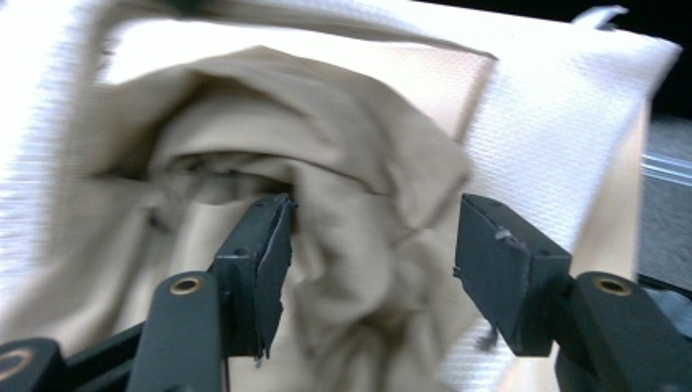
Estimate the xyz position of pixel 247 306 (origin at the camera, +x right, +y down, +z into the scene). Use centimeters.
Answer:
(-1.9, 2.2, 7.0)

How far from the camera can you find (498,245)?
0.08m

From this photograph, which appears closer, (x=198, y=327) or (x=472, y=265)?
(x=198, y=327)

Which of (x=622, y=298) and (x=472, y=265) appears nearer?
(x=622, y=298)

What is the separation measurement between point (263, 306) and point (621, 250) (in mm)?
220

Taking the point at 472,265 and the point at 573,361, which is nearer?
the point at 573,361

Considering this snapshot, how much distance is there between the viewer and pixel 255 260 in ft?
0.23

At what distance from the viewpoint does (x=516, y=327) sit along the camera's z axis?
72 mm

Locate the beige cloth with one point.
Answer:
[327, 188]

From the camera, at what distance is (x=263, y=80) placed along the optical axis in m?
0.11

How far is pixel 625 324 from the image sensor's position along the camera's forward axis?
5.4cm

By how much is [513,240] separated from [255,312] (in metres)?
0.06

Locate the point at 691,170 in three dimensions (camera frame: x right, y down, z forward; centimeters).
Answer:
(98.5, -6.9, 99.7)

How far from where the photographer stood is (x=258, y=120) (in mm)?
111

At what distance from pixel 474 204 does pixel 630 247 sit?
176 mm

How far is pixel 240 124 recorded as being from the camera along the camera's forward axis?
110mm

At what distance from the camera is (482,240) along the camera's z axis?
8.6 cm
